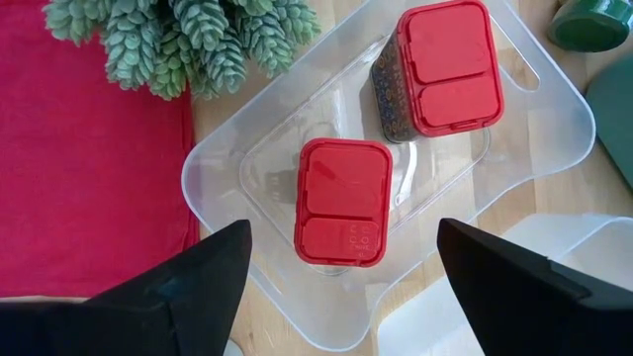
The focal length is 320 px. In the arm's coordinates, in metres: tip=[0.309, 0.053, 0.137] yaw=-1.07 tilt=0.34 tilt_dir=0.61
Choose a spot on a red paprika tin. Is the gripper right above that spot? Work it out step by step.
Red paprika tin: pixel (343, 186)
Where the gripper would land: (340, 209)
Gap right in the image ≈ 0.002 m
Gap up in the image ≈ 0.012 m
Image right, in the arm's axes = (cos(yaw), sin(yaw)) = (cos(-1.07), sin(-1.07)) = (0.480, -0.877)
Image up, in the arm's axes = (-sin(yaw), cos(yaw)) = (0.877, 0.480)
Move = gap right × image right + gap up × image up = 0.002 × (0.480, -0.877) + 0.012 × (0.877, 0.480) = (0.011, 0.004) m
Target = tip + move = (0.309, 0.053) + (0.011, 0.004) = (0.320, 0.057) m
Distance to move = √(0.011² + 0.004²) = 0.012 m
Lined up (within 0.02 m)? 0.012 < 0.02, so yes
